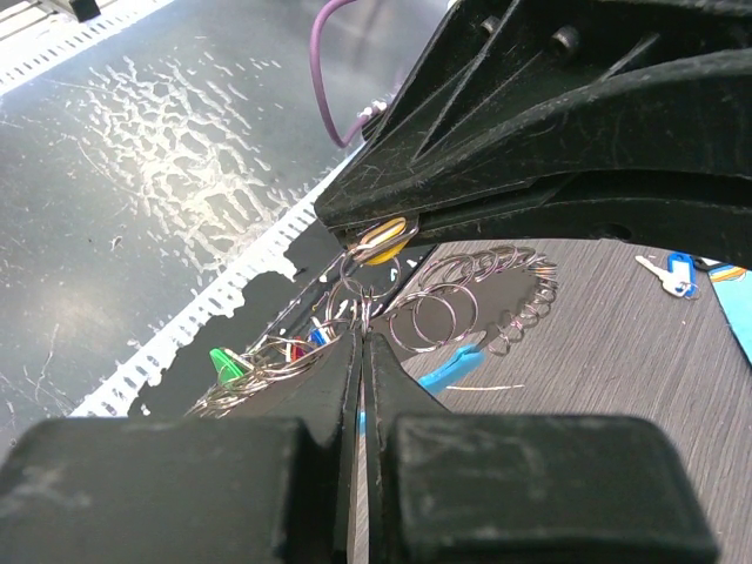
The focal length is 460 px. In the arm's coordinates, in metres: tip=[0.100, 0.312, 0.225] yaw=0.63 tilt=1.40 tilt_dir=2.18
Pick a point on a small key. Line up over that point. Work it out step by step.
Small key: at (672, 282)
Where the gripper would land: (332, 458)
Error right in the image ≈ 0.310 m
Error up in the image ≈ 0.159 m
Image right, in the arm's axes = (cos(yaw), sin(yaw)) = (cos(0.63), sin(0.63)) = (0.808, 0.589)
Image up, in the arm's axes = (-sin(yaw), cos(yaw)) = (-0.589, 0.808)
Move = error right · image right + error up · image up = 0.310 · (0.808, 0.589) + 0.159 · (-0.589, 0.808) = (0.157, 0.311) m
New position = tip + move = (0.100, 0.312) + (0.157, 0.311) = (0.257, 0.623) m
Distance to move = √(0.157² + 0.311²) = 0.348 m
Lined up already (within 0.02 m)? 0.348 ≥ 0.02, so no
